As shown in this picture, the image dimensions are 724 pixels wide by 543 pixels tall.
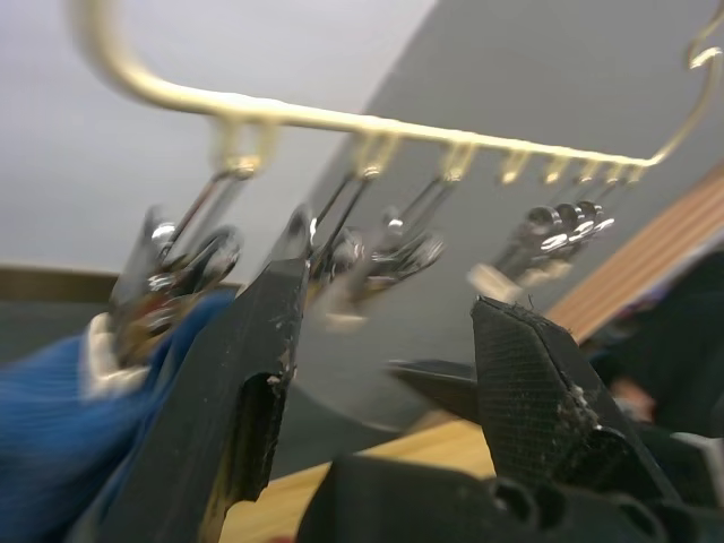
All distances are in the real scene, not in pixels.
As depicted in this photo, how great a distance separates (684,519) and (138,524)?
2.61 inches

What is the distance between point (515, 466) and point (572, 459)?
13mm

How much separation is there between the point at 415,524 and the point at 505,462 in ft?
0.127

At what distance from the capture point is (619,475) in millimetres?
64

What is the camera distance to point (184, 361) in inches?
2.64

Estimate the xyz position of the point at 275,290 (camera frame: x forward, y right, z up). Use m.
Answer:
(0.082, -0.016, -0.004)

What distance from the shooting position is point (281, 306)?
0.078 meters

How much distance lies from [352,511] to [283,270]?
1.98 inches

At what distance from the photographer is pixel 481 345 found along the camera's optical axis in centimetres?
10.0

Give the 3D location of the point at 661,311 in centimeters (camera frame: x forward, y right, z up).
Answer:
(85.3, 58.2, -8.0)

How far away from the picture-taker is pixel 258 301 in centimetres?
7.8

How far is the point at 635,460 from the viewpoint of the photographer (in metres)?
0.062

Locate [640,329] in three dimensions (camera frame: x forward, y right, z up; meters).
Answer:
(0.867, 0.551, -0.117)

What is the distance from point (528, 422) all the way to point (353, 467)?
36mm

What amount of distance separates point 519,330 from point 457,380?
8.7 cm

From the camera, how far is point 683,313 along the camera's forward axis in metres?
0.831

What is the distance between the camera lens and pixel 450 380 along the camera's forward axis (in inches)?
6.60

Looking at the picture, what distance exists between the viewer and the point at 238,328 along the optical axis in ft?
0.236
